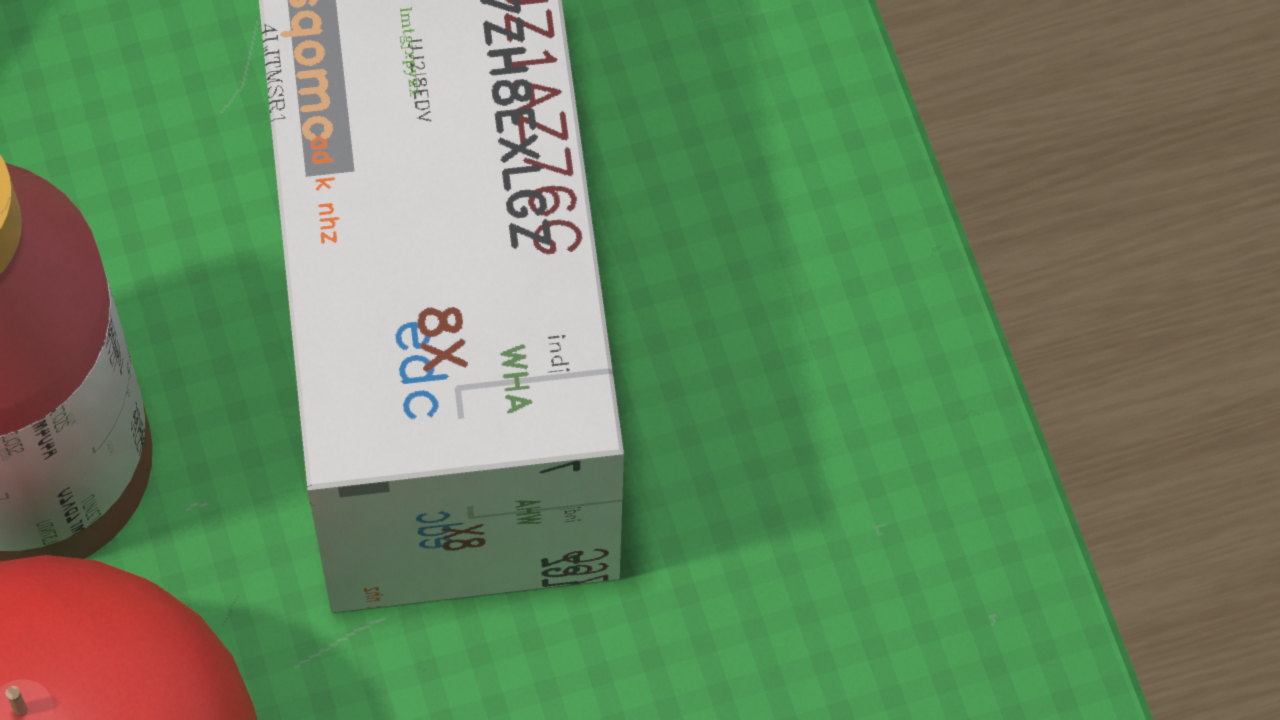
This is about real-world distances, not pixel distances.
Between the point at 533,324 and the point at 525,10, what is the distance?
0.223 ft

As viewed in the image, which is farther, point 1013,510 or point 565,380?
point 1013,510

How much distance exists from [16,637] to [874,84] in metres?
0.24

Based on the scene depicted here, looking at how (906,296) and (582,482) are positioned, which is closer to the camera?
(582,482)

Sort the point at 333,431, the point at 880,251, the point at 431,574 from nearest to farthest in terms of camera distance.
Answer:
the point at 333,431, the point at 431,574, the point at 880,251

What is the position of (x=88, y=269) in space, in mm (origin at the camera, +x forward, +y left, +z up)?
(659, 102, 17)

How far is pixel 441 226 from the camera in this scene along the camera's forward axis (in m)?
0.69

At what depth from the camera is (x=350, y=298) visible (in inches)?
26.73

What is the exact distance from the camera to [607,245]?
763 millimetres

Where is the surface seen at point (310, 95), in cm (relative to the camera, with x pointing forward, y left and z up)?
(69.6, 6.4, 5.2)

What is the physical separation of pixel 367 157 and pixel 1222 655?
1.03m

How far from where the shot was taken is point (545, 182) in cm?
68.9

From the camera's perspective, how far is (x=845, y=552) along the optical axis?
736 millimetres

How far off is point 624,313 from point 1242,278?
1.02m

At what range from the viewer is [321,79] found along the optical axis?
2.288ft

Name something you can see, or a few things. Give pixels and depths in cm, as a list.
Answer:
- box (443, 298): 67.9 cm

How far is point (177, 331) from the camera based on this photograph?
753 millimetres

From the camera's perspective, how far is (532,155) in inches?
27.23
